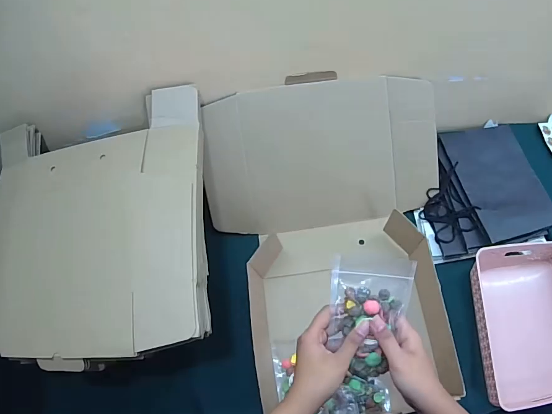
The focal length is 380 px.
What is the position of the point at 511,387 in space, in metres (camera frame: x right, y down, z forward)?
(0.404, 0.330, 0.524)

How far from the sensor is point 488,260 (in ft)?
2.119

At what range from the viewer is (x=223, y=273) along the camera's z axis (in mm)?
745

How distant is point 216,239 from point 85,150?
13.11 inches

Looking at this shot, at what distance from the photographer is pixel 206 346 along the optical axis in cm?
63.9

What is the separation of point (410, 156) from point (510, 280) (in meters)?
0.329

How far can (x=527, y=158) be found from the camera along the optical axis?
78.0 cm

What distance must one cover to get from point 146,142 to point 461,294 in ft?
2.213

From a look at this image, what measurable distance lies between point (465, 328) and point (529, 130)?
0.564 metres

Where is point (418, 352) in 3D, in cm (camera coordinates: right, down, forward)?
(15.7, 16.9, 39.0)

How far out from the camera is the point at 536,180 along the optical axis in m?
0.741

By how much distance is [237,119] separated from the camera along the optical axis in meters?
0.750

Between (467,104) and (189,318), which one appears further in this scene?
(467,104)

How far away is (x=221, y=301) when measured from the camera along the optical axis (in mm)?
706

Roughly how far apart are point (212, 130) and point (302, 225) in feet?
0.899

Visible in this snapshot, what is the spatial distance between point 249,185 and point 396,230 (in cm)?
31.3

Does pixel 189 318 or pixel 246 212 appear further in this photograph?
pixel 246 212

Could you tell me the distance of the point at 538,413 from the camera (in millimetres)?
495

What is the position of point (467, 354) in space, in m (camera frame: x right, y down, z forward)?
(0.353, 0.285, 0.617)

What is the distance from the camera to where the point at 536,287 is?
0.630 m
